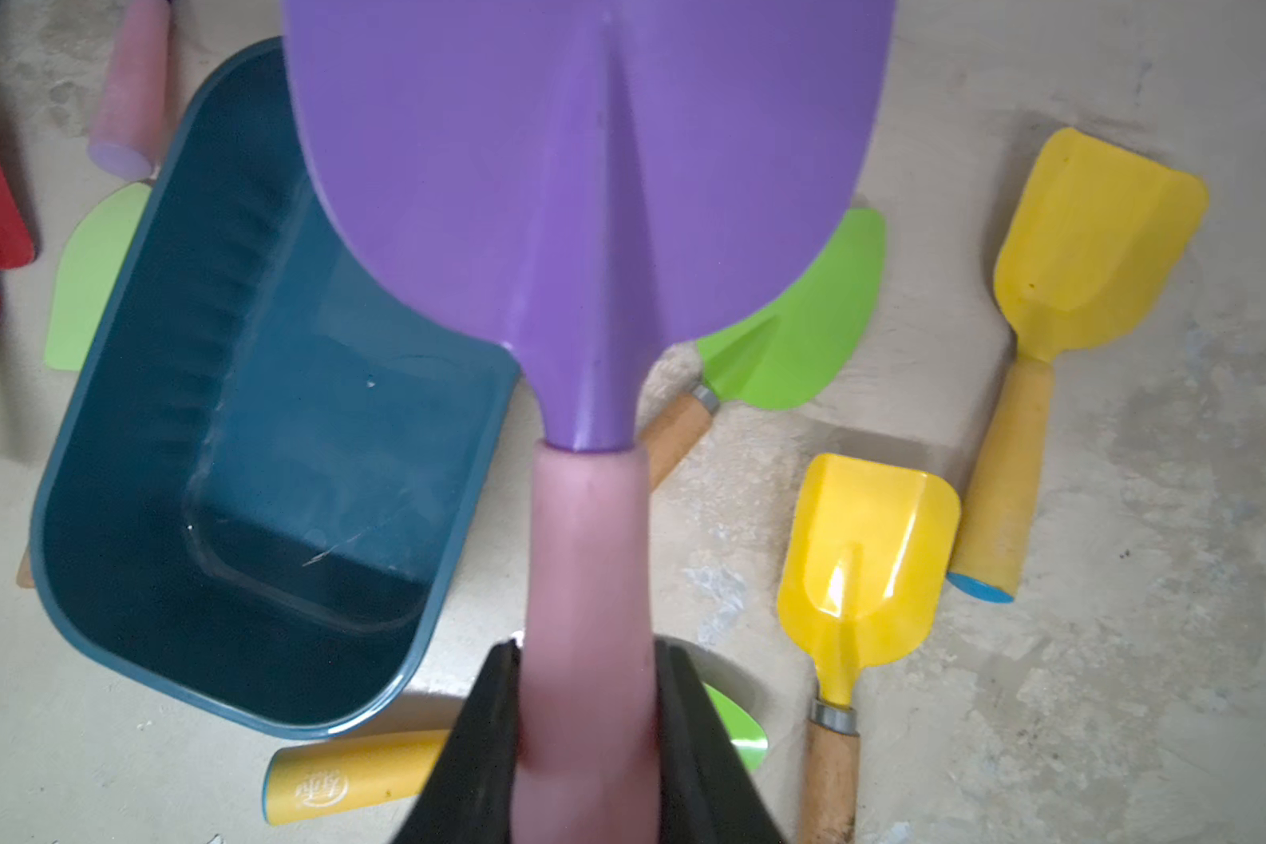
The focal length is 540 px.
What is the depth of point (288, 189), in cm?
28.2
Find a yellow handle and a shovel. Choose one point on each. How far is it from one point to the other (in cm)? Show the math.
Yellow handle: at (1008, 470), depth: about 24.0 cm
Shovel: at (1109, 214), depth: about 26.0 cm
Gap in the image plane: about 12.9 cm
Depth gap = 26.0 - 24.0 = 2.0 cm
Distance = sqrt(gap in the image plane^2 + depth gap^2) = sqrt(12.9^2 + 2.0^2) = 13.1 cm
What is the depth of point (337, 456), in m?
0.274
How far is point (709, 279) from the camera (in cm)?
8.0
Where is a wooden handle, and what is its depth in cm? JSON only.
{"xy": [828, 803], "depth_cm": 23.0}
